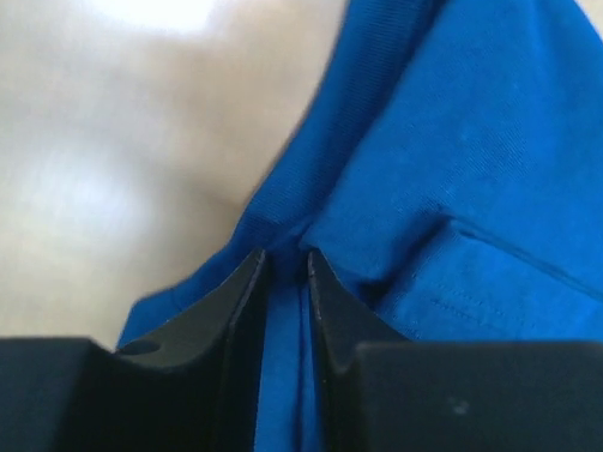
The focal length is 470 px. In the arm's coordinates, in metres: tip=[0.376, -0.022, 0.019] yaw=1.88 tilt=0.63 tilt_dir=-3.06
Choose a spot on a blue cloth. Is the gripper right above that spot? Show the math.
Blue cloth: at (484, 174)
Spot straight below the gripper: (285, 260)
Gap right in the image ≈ 0.064 m
Gap up in the image ≈ 0.027 m
Image right, in the arm's axes = (cos(yaw), sin(yaw)) = (cos(1.88), sin(1.88)) = (-0.304, 0.953)
Image up, in the arm's axes = (-sin(yaw), cos(yaw)) = (-0.953, -0.304)
Move = gap right × image right + gap up × image up = 0.064 × (-0.304, 0.953) + 0.027 × (-0.953, -0.304) = (-0.045, 0.053) m
Goal = tip + move = (0.376, -0.022) + (-0.045, 0.053) = (0.331, 0.031) m
Length of the move = √((-0.045)² + 0.053²) = 0.070 m
Lined up (within 0.02 m)? 0.070 ≥ 0.02, so no
